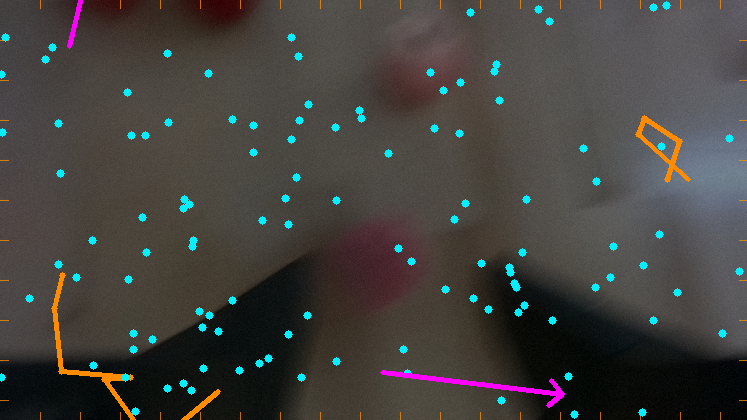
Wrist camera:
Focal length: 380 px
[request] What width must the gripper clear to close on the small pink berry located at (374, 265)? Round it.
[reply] 3 cm.
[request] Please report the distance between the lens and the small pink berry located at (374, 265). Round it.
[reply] 11 cm.
